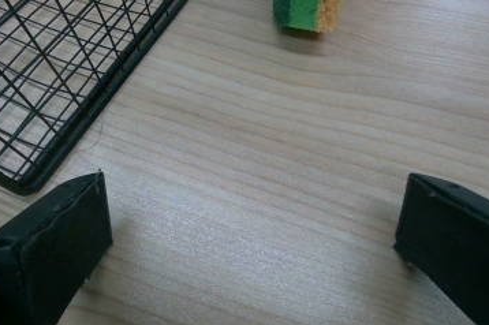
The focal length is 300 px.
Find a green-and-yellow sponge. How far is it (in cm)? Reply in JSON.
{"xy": [310, 15], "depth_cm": 11.8}
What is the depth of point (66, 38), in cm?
13.5
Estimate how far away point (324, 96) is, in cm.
12.0
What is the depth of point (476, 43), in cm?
13.4
